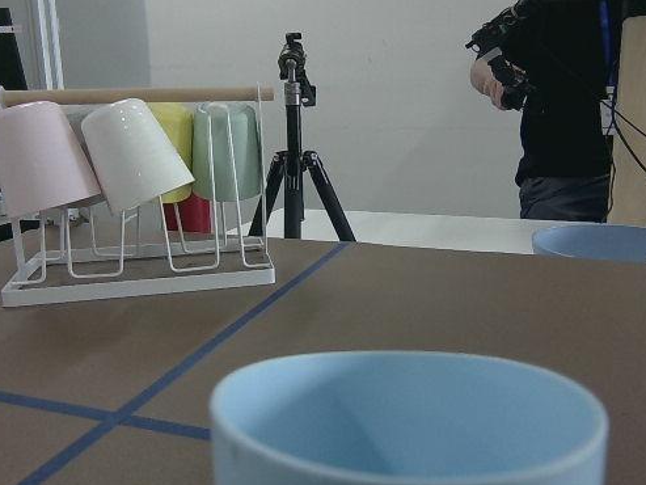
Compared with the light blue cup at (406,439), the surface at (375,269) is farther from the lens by 411 millimeters.
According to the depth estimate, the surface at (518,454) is 167 millimeters from the camera.
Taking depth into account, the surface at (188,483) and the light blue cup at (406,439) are 141 millimeters apart.
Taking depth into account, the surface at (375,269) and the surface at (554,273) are 168 millimeters apart.
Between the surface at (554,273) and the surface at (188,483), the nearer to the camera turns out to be the surface at (188,483).
